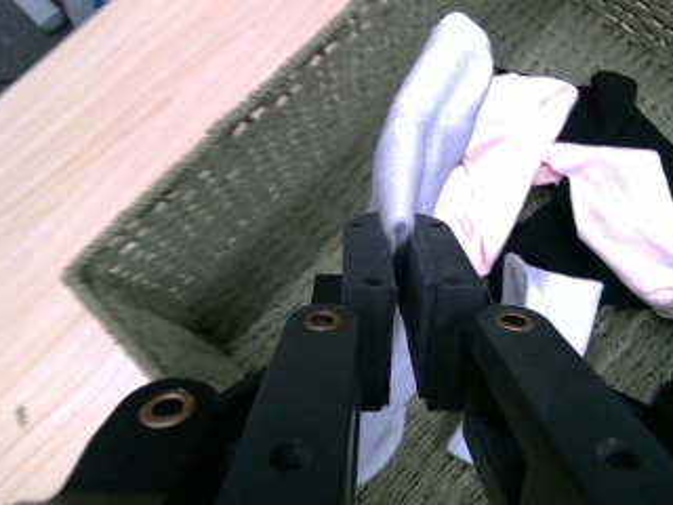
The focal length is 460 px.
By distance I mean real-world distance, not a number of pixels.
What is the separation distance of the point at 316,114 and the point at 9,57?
133.5 centimetres

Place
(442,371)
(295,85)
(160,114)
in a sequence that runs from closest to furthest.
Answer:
1. (442,371)
2. (295,85)
3. (160,114)

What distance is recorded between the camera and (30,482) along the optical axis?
310 millimetres

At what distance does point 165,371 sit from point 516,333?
0.551 feet

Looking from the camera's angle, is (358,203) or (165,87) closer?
(358,203)

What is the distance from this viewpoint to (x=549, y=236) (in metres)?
0.289

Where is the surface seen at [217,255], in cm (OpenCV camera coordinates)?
(-7.6, 0.2, 30.0)

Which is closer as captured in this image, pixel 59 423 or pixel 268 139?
pixel 268 139

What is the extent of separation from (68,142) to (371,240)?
36.0 centimetres

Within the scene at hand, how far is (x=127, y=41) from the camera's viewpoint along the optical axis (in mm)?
395

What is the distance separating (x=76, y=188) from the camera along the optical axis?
1.193 ft

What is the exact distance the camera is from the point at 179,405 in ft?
0.211

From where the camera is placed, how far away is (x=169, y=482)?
0.050m

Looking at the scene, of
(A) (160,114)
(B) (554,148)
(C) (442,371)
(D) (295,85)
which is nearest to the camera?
(C) (442,371)

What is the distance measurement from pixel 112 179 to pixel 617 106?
0.375m

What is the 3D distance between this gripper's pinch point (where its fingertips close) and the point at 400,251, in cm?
0.3

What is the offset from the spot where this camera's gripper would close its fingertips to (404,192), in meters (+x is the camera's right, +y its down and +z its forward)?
(0.002, -0.018, 0.007)

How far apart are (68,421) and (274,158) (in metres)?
0.228

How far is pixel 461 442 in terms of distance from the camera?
25.8cm

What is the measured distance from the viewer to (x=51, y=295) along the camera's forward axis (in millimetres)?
343

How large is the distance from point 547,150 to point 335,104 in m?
0.146

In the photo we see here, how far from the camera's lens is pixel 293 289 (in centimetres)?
31.5

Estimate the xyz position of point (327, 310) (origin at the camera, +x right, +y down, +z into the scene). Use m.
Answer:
(-0.002, 0.010, 0.080)

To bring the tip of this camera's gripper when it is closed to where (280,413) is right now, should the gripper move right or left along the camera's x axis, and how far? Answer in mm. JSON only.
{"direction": "left", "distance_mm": 23}

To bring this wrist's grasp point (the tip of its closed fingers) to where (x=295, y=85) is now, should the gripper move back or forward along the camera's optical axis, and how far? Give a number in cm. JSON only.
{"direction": "forward", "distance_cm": 12.8}

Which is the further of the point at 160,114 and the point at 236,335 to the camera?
the point at 160,114

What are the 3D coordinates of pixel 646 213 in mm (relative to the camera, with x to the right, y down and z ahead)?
(199, -25, 280)
